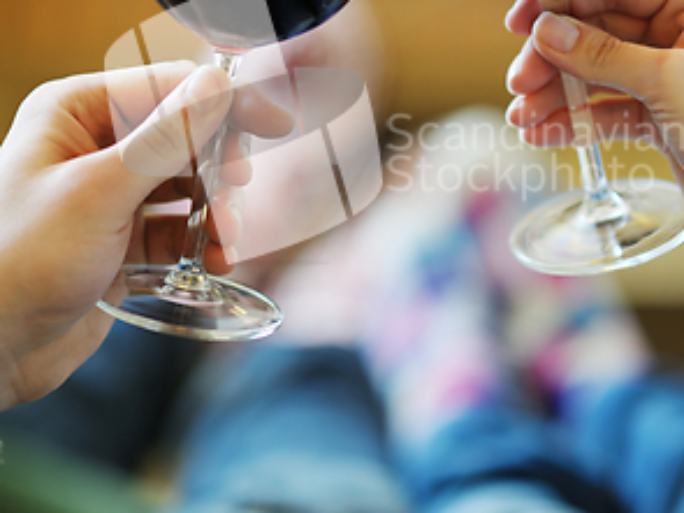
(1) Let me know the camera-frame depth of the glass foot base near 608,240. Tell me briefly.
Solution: Close to 504 mm.
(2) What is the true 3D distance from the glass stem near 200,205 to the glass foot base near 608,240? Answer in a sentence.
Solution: It's about 163 mm.
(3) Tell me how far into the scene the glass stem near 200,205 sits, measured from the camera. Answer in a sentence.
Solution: I'd estimate 454 mm.
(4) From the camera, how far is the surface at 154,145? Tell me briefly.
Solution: Around 419 mm.
